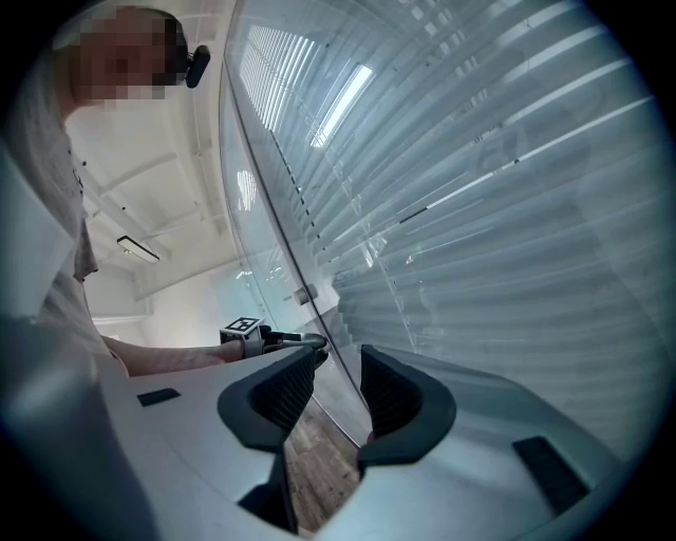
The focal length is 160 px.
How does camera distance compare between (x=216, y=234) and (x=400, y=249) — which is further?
(x=216, y=234)

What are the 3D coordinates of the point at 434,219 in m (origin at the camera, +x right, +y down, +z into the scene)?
(0.071, -0.035, 0.103)

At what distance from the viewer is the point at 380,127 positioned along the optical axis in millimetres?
104

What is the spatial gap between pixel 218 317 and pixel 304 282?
13.989 ft

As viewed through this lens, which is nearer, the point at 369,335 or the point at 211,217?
the point at 369,335

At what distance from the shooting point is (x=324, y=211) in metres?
0.216

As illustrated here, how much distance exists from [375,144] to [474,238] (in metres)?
0.108

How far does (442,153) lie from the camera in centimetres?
7.9

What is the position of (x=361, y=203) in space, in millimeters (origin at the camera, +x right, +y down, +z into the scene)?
(26, -66, 157)

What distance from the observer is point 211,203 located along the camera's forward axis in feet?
8.811

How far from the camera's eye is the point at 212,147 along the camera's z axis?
1654mm

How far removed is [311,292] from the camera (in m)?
0.289

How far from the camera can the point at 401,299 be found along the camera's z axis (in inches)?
6.10

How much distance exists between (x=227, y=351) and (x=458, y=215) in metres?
0.339

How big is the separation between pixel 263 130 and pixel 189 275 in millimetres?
4591

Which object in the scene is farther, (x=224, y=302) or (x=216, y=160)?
(x=224, y=302)

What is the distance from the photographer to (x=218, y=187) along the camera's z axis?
2.470m

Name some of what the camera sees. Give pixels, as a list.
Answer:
- blinds (496, 210)
